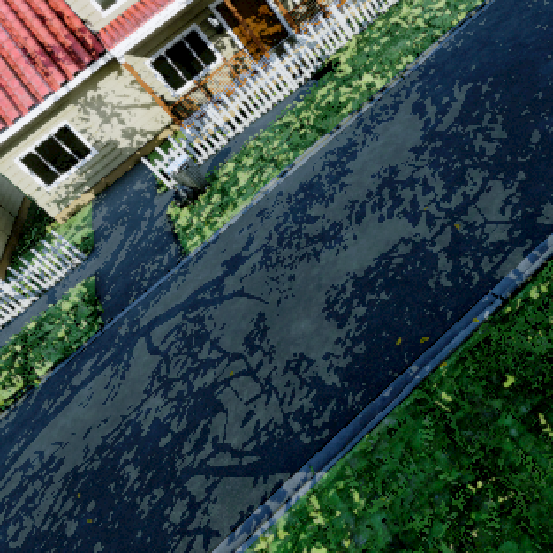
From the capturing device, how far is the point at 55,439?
1071 centimetres

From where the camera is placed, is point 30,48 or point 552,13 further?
point 30,48

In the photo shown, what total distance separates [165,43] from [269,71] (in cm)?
419

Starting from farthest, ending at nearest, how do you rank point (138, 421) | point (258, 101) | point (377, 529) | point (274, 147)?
point (258, 101) > point (274, 147) > point (138, 421) > point (377, 529)

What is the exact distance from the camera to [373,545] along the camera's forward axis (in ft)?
17.7

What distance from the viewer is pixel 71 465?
979cm

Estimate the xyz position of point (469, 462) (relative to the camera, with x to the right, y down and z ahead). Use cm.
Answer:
(179, 167, 522)

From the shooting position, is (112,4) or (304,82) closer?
(304,82)

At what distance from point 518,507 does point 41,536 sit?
6.94 meters

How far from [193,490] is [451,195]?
5155 mm

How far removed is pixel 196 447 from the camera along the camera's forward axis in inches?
318

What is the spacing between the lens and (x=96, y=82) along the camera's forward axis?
18.3 meters

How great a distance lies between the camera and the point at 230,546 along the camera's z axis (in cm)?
664

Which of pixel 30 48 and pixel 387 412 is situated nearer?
pixel 387 412

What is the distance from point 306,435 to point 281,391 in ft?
2.94

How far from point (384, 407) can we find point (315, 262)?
327cm

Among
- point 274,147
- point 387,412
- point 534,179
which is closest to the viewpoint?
point 387,412

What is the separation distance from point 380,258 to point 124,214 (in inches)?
413

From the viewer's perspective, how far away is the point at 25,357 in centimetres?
1404

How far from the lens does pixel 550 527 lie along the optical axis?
14.4ft

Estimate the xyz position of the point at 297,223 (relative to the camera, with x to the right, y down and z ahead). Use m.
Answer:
(0.44, -1.02, 10.40)

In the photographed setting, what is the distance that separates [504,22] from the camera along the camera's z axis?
34.7 feet

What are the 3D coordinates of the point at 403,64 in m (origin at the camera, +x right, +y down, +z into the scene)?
(2.92, -4.88, 12.16)
